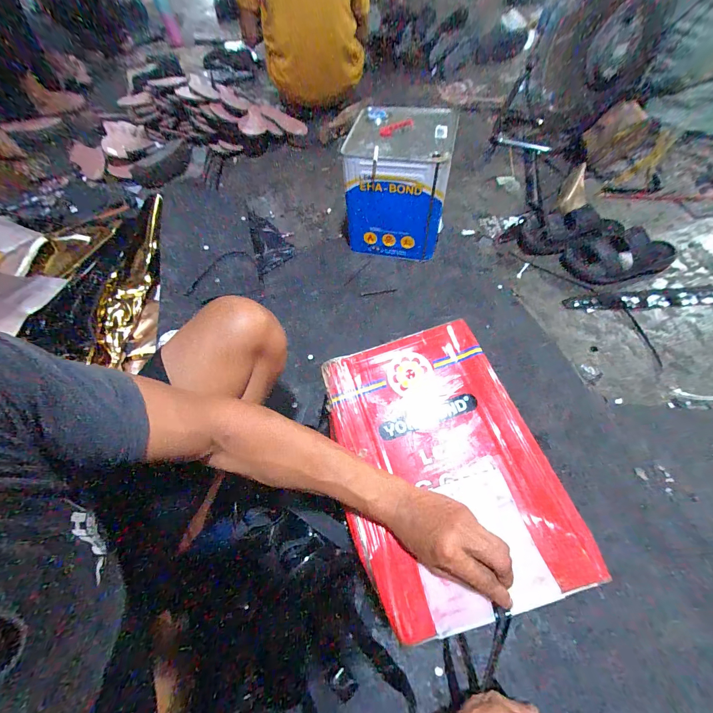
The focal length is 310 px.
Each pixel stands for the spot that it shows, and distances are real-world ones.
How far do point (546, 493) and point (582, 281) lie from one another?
0.643 metres

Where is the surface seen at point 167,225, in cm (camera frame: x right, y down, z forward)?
(-50.9, -35.3, 83.9)

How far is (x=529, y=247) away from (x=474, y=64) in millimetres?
1196

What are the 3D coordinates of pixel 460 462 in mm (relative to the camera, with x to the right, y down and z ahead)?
(137, 140, 411)

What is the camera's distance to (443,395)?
44.8 centimetres

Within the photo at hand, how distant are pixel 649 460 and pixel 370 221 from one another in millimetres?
772

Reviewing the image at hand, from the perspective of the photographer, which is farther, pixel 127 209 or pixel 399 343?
pixel 127 209

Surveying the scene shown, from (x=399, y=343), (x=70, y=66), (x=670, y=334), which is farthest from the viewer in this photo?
(x=70, y=66)

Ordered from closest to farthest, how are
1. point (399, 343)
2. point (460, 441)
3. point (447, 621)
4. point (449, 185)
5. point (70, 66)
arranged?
point (447, 621) < point (460, 441) < point (399, 343) < point (449, 185) < point (70, 66)

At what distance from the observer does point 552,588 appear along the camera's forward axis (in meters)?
0.326

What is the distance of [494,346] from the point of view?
0.688m

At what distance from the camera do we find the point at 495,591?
306 mm

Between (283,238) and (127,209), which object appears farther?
(127,209)

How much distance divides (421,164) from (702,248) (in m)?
0.821

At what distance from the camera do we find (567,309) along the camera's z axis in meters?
0.754

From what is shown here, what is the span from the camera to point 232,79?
4.777 ft

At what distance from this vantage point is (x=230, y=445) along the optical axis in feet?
1.066

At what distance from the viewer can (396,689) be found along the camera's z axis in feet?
1.510

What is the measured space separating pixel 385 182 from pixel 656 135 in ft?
3.602

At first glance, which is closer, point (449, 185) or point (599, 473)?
point (599, 473)

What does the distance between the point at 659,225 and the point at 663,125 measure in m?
0.513

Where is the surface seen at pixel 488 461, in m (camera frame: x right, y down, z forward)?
(0.170, 0.135, 0.403)

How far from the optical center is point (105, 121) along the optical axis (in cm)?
124.8
